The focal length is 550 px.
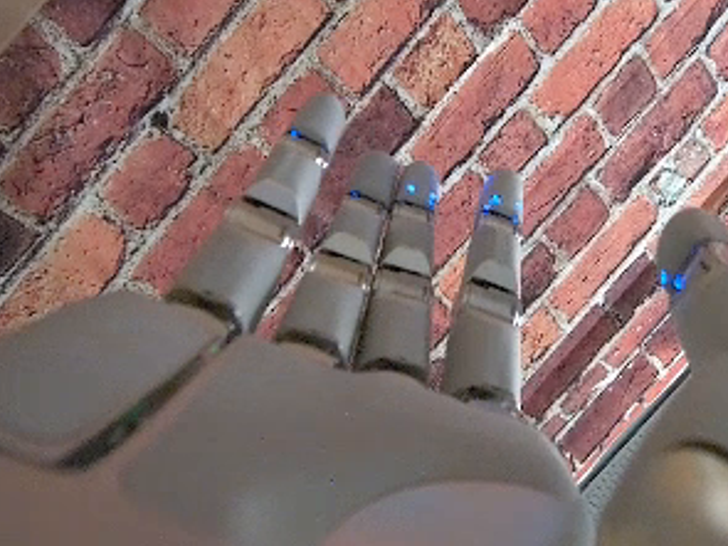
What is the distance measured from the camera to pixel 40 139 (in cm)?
59.1

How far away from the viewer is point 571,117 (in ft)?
2.124

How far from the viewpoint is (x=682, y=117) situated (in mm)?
665

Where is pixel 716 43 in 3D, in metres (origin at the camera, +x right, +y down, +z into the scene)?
(0.462, -0.278, 0.634)

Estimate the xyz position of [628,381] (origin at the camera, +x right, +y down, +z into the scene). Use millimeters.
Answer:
(419, 159, 811)

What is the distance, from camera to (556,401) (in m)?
0.802

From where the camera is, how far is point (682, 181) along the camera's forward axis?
0.700 m

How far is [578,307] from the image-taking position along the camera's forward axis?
2.456 ft

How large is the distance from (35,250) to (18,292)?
0.047m

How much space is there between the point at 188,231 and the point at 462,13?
0.375m

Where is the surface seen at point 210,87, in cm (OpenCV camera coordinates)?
(-15.1, -17.8, 59.6)

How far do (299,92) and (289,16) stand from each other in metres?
0.071

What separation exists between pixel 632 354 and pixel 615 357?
0.032m

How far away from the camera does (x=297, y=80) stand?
0.601 meters

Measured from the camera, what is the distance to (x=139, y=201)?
0.627 m

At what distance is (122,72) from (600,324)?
0.661 metres

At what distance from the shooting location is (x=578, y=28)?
0.609 m

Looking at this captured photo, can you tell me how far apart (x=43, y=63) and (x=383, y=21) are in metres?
0.325
